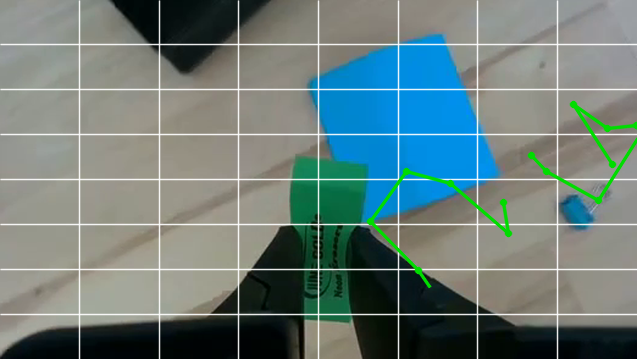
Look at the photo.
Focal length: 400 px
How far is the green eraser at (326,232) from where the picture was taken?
Close to 10.3 cm.
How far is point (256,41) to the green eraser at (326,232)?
It comes to 12.8 cm.
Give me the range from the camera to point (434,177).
It's 18.9 cm away.
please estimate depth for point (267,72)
About 19.6 cm.
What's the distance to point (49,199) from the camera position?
It's 19.6 cm away.
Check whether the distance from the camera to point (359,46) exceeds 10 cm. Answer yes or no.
yes
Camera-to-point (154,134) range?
19.5 cm from the camera.
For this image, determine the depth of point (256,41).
Depth: 19.5 cm.
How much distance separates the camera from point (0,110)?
I'd say 19.3 cm.
